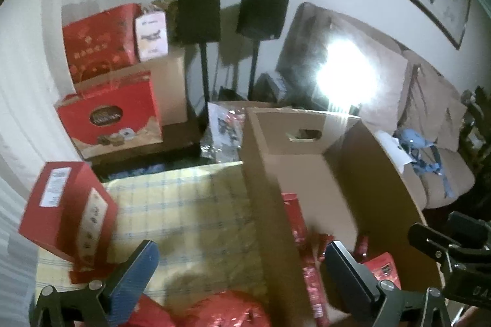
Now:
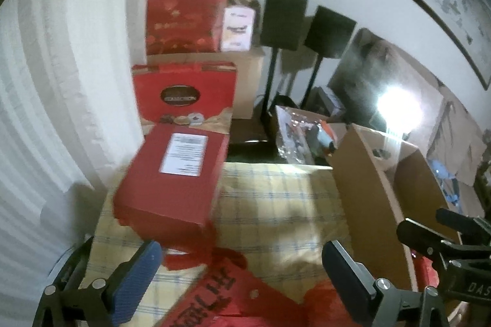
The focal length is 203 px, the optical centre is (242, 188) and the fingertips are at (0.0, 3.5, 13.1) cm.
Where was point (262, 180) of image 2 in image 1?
[156, 191]
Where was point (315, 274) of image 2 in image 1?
[207, 288]
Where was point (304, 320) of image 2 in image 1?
out of view
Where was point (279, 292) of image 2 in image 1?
[162, 307]
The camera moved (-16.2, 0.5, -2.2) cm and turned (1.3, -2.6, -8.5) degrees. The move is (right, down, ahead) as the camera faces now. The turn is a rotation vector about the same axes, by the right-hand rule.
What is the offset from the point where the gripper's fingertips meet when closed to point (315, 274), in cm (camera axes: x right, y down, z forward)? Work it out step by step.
Same point in image 1: (207, 288)
Lens distortion: too large to triangulate
Depth ≈ 26.3 cm
Right of the camera ≈ 10.7 cm
Down from the camera ≈ 12.6 cm
Offset = (right, down, depth) - fingertips = (10.7, 12.6, 26.3) - (0.0, 3.5, 13.1) = (10.7, 9.1, 13.2) cm
Between the fingers? no
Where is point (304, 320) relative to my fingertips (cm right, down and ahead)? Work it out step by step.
Same point in image 1: out of view, so can't triangulate
Depth ≈ 21.0 cm
Right of the camera ≈ 7.9 cm
Down from the camera ≈ 16.9 cm
Offset = (right, down, depth) - fingertips = (7.9, 16.9, 21.0) - (0.0, 3.5, 13.1) = (7.9, 13.4, 7.9) cm
Between the fingers? no
